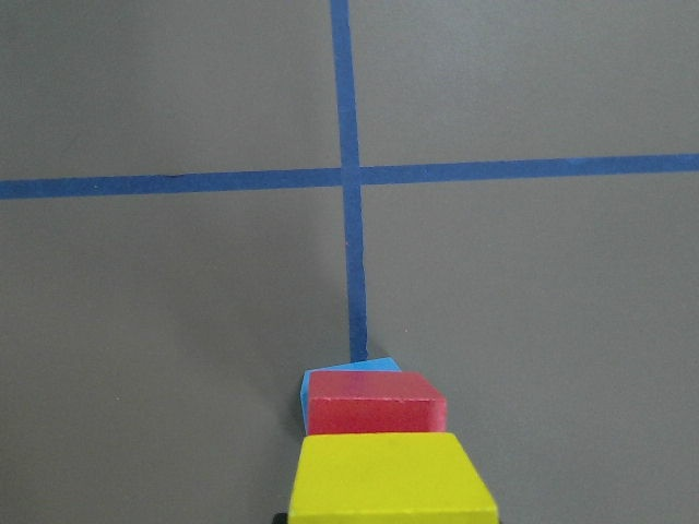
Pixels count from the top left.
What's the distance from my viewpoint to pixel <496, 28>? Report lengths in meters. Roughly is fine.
0.28
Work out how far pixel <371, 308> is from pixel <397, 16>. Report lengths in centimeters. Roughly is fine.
16
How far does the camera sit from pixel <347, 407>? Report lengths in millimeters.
181
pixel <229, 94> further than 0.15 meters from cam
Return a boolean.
True
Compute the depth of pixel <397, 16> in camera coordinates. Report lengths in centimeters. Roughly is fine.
28
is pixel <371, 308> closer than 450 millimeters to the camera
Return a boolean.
True
